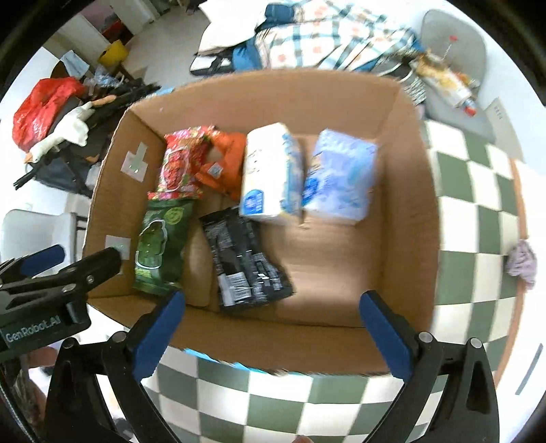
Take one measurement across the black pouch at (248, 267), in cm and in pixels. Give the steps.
Physical size ≈ 11.7 cm
Opposite edges: (233, 207), (259, 306)
Apparent size = √((259 - 233)² + (306 - 207)²) = 102 px
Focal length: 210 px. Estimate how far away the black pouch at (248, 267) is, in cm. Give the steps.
Depth = focal length × physical size / apparent size = 210 × 11.7 / 102 = 24.1 cm
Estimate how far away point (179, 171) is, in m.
0.24
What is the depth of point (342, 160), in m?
0.20
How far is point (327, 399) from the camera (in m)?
0.21
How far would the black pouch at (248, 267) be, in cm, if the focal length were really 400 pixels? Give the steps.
Depth = focal length × physical size / apparent size = 400 × 11.7 / 102 = 45.9 cm
